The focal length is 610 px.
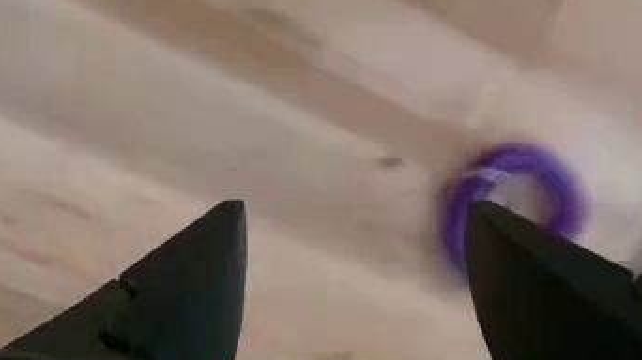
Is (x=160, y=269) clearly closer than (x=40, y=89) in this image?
Yes

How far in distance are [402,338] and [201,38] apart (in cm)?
13.9

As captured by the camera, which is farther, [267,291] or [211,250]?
[267,291]

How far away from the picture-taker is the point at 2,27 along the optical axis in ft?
0.581

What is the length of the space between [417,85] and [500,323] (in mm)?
120

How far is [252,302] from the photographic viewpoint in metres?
0.230

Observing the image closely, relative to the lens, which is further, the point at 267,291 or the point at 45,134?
the point at 267,291

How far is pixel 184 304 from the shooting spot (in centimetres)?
6.9

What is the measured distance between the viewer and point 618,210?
230mm

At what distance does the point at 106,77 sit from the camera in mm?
188

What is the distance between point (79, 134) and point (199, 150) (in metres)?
0.039

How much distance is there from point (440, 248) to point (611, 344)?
0.160 m

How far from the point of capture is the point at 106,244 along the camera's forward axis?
0.213 meters

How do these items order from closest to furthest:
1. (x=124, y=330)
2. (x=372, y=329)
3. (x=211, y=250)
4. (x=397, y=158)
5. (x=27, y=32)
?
(x=124, y=330) → (x=211, y=250) → (x=27, y=32) → (x=397, y=158) → (x=372, y=329)

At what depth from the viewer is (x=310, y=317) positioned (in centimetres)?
23.6

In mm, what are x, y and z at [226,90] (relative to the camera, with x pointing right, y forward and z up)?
(-31, 195, 29)

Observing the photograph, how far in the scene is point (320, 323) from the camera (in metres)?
0.237

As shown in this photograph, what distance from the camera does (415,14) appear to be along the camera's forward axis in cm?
19.3

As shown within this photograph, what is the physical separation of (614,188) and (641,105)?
0.104 feet

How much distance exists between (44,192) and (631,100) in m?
0.204

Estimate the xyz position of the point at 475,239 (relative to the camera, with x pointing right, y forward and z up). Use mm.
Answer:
(26, 103, -10)

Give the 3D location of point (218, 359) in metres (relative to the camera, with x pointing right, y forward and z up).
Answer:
(-0.014, 0.086, -0.025)

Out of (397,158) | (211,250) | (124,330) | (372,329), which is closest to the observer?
(124,330)
